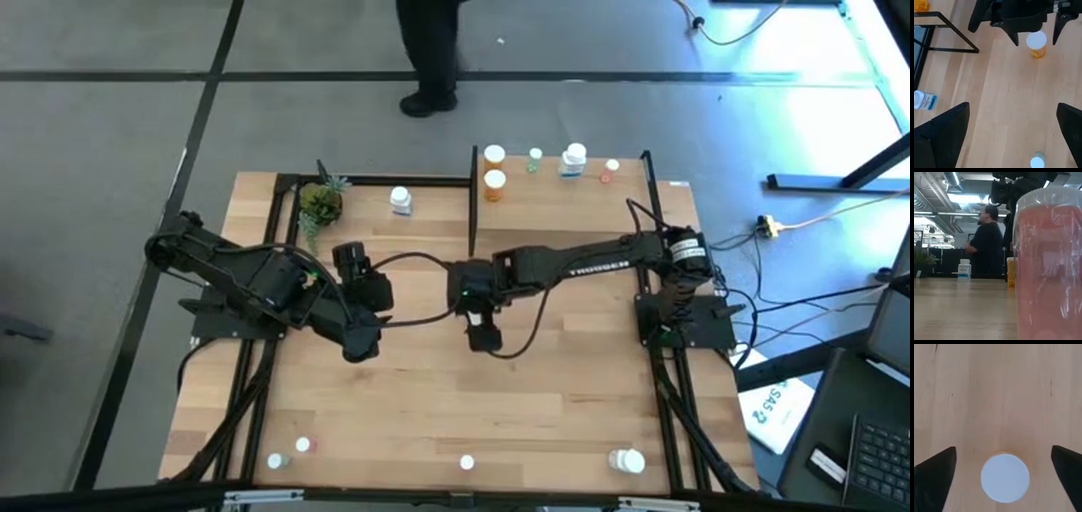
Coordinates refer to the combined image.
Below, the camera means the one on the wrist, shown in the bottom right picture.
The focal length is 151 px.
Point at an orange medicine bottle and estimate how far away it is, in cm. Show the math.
Position in the image: (1005, 477)
Edge pixels: (1005, 453), (1005, 502)
Size in the image = 502 - 453 = 49 px
True size: about 4.5 cm
Depth = focal length * true size / size in the image = 151 * 4.5 / 49 = 13.9 cm
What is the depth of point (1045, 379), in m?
0.208
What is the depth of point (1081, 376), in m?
0.207
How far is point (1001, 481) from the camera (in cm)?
13.9
